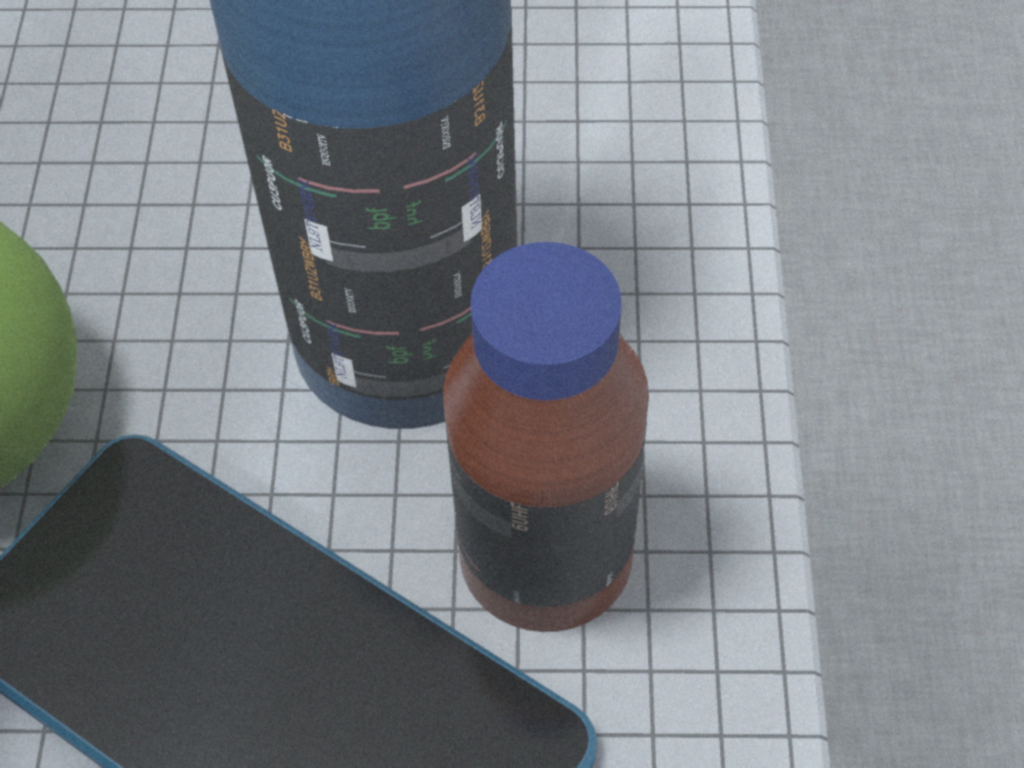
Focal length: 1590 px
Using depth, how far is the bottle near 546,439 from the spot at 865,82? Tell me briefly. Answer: Approximately 151.3 cm.
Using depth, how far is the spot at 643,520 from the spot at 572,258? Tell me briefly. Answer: Approximately 11.2 cm.
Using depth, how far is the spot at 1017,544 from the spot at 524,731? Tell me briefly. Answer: Approximately 116.2 cm.
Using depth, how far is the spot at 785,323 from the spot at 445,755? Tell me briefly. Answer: Approximately 15.8 cm.
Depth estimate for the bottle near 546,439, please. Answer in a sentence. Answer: The bottle near 546,439 sits about 32.6 cm away.
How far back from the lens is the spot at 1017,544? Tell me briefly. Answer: Somewhere near 144.1 cm.
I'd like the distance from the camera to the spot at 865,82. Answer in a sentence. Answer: The camera is 175.0 cm from the spot at 865,82.
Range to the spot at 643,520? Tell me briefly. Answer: Close to 41.3 cm.
